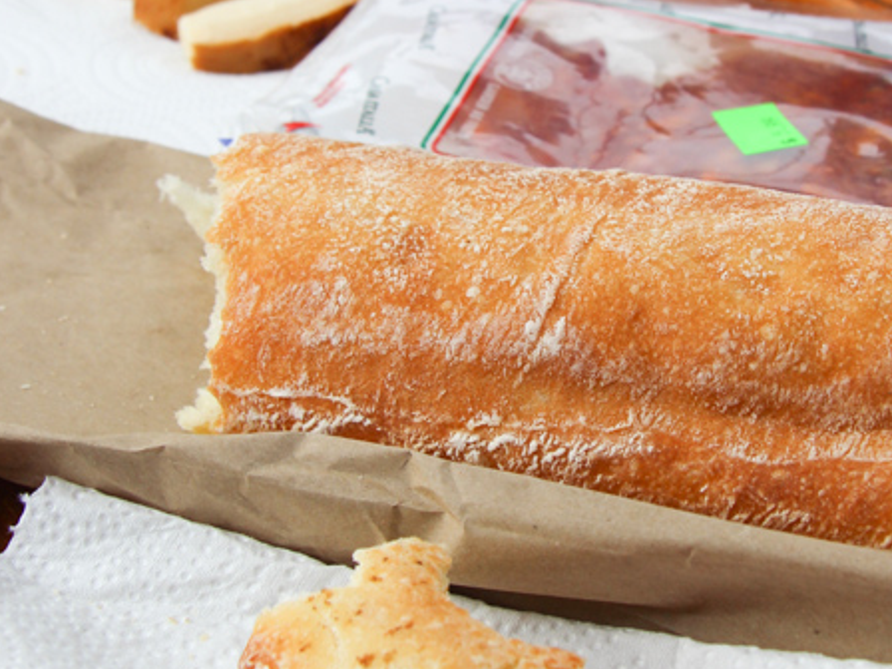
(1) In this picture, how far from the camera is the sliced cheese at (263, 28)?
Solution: 27.2 inches.
